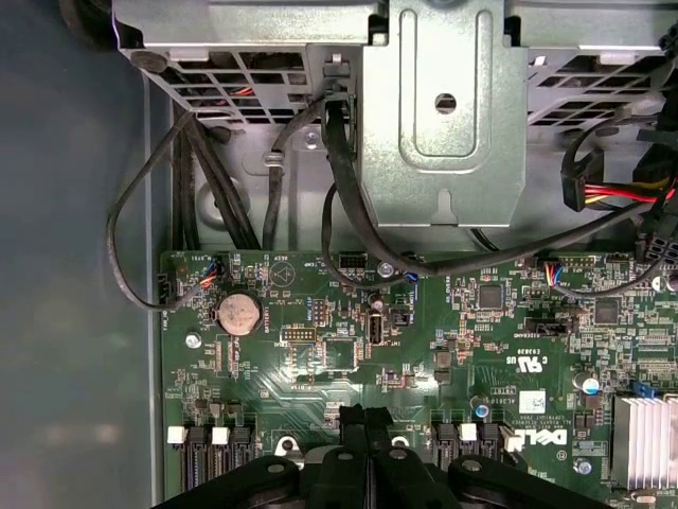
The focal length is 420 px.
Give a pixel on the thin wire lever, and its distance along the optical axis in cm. I can't tell, because I don't see any thin wire lever.
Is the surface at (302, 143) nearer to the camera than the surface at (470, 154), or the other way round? the surface at (470, 154)
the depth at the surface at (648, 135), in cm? 12.5 centimeters
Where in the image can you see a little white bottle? I'd need a view that shows the little white bottle, and this one doesn't.
